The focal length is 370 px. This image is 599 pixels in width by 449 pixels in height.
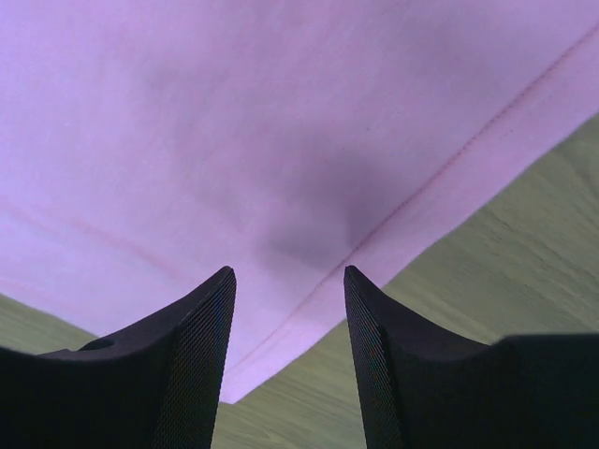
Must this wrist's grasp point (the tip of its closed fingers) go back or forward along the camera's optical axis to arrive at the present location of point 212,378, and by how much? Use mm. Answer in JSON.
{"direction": "back", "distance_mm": 37}

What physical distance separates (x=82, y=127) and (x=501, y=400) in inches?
6.51

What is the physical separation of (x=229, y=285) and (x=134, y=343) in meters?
0.06

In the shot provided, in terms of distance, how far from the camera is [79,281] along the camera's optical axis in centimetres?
20.7

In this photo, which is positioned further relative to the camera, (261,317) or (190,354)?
(261,317)

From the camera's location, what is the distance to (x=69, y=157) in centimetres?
15.7

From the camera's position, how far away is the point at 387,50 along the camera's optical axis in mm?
117

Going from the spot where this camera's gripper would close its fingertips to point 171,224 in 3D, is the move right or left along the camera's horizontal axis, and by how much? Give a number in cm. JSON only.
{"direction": "left", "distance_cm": 5.5}

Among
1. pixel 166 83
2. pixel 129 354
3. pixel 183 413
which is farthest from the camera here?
pixel 166 83

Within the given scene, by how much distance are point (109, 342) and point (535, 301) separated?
18.0 cm

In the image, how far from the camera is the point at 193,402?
0.09 metres

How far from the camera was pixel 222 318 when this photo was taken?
125 millimetres

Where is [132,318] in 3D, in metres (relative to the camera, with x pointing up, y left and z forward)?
(-0.055, 0.102, 0.223)

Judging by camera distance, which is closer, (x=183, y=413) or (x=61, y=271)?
(x=183, y=413)

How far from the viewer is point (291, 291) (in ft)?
0.62

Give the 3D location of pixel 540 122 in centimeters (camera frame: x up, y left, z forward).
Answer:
(3.6, -8.1, 12.5)

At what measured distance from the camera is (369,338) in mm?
94

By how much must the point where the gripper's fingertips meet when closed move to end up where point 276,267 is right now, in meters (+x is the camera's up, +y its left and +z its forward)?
(-0.001, 0.007, 0.032)

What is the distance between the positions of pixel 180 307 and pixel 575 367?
0.09m

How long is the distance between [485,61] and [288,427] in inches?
10.73

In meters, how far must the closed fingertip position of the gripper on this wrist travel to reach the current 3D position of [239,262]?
0.04

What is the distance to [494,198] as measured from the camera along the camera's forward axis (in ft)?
0.47

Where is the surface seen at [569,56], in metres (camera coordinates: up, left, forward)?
(0.052, -0.082, 0.112)

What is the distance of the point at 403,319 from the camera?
0.298ft

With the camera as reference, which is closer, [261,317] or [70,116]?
[70,116]

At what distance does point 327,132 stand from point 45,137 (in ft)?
0.39

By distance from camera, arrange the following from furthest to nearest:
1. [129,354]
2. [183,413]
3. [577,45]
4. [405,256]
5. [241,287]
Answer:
[241,287], [405,256], [577,45], [183,413], [129,354]
